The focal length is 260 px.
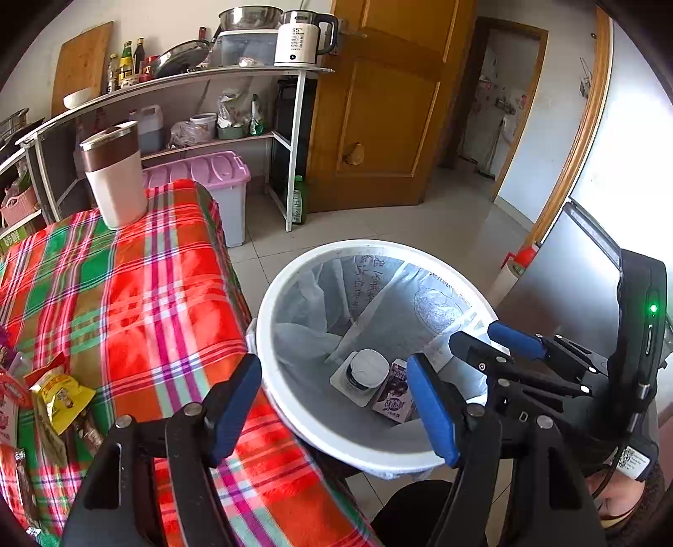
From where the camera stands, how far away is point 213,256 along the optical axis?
25.3 centimetres

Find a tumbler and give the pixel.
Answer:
(114, 173)

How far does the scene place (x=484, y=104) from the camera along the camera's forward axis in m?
2.05

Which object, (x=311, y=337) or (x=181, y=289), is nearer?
(x=181, y=289)

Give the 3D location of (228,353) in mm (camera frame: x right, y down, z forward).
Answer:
(-77, 47, 176)

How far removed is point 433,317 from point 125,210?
0.42 meters

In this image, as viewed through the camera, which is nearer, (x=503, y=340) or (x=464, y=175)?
(x=503, y=340)

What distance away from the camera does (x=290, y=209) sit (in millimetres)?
1060

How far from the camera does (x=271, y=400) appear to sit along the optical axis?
0.533 ft

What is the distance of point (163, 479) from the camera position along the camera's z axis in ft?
0.34

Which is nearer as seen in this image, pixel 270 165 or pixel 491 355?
pixel 491 355

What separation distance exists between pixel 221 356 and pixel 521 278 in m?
0.71

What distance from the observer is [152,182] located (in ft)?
2.39

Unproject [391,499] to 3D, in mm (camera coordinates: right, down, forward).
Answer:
(73, 262, 239)

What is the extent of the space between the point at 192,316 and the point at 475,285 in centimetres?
121.2

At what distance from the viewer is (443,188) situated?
1.92 m

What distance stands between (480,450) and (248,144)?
135.7 centimetres

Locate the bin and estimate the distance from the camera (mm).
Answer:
[269, 320], 200 mm

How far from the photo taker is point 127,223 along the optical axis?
259 mm
